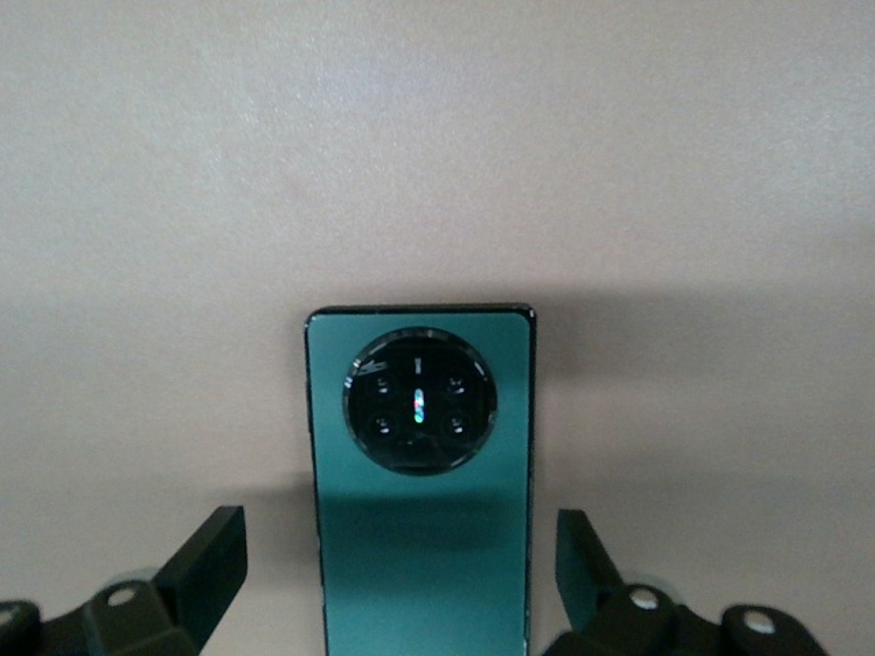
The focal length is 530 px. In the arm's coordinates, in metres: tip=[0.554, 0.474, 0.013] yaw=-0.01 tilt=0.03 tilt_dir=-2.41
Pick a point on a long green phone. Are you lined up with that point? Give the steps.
Long green phone: pixel (420, 392)
Where the gripper would land: (407, 511)
Offset right in the image ≈ 0.006 m
Offset up in the image ≈ 0.041 m
Image right, in the arm's axes = (cos(yaw), sin(yaw)) = (cos(-0.01), sin(-0.01)) = (1.000, -0.010)
Image up, in the arm's axes = (-sin(yaw), cos(yaw)) = (0.010, 1.000)
Move = offset right × image right + offset up × image up = 0.006 × (1.000, -0.010) + 0.041 × (0.010, 1.000) = (0.006, 0.041) m
Goal = tip + move = (0.554, 0.474) + (0.006, 0.041) = (0.560, 0.515) m
Length of the move = √(0.006² + 0.041²) = 0.041 m
Lined up (within 0.02 m)? 0.041 ≥ 0.02, so no
